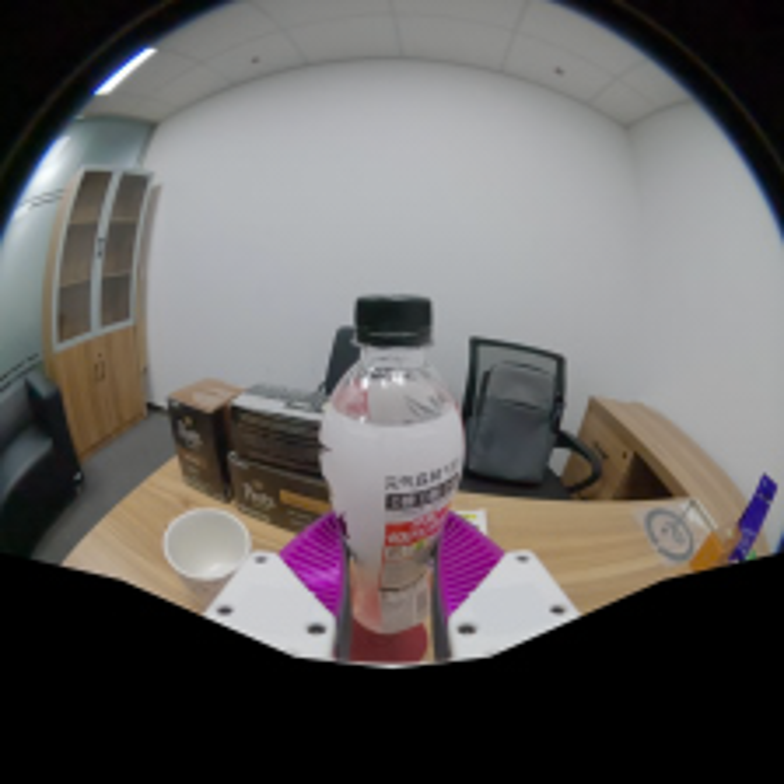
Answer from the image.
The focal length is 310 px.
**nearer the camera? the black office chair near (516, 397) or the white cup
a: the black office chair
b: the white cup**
b

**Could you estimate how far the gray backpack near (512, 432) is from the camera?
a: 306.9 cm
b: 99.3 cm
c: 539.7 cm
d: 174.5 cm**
b

